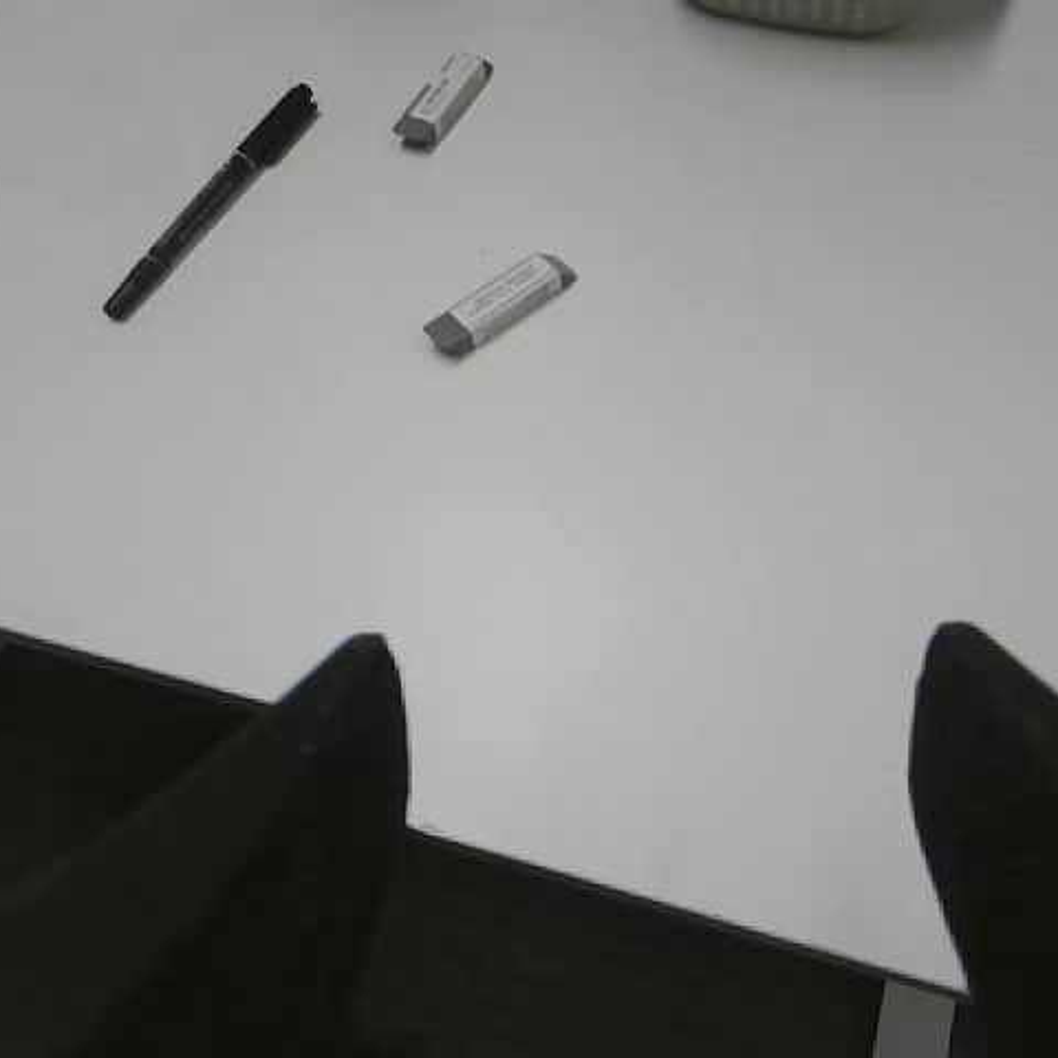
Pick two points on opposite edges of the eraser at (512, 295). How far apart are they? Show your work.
Actual size ≈ 6.2 cm
Opposite edges: (434, 348), (562, 262)
Apparent size = √((562 − 434)² + (348 − 262)²) = 154 px
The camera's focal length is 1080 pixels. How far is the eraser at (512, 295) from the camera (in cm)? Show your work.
Depth = focal length × actual size ÷ apparent size = 1080 × 6.2 ÷ 154 = 43.5 cm
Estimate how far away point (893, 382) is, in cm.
40.7
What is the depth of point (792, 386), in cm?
40.6
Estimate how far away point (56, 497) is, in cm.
38.6
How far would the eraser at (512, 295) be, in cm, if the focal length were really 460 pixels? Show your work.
Depth = focal length × actual size ÷ apparent size = 460 × 6.2 ÷ 154 = 18.5 cm
